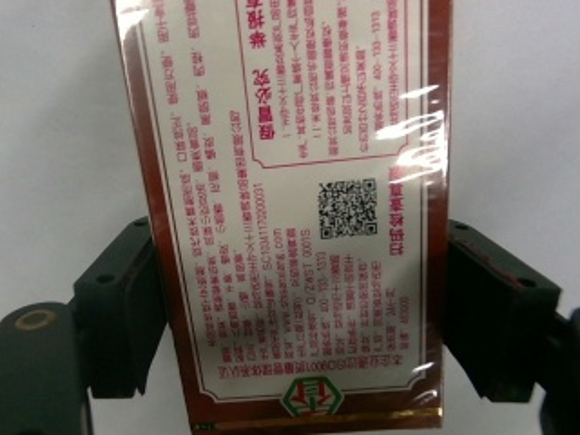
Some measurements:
The scene depth at the small red-and-white box at pixel (299, 209) is 7.0 centimetres.
A string stretched from the spot at (339, 323) to the small red-and-white box at pixel (299, 209) would measure 2.4 centimetres.
Measured from the camera, the spot at (198, 31) is 6.1 centimetres away.
The camera sees the spot at (339, 323) at a depth of 7.6 centimetres.
Looking through the camera, the spot at (227, 352) is about 7.7 centimetres away.
The estimated depth of the spot at (241, 118) from the camera is 6.5 centimetres.
Of the two, the spot at (570, 107) and the spot at (227, 357), the one nearest the camera is the spot at (227, 357).
The distance from the camera to the spot at (216, 399) is 7.9 centimetres.
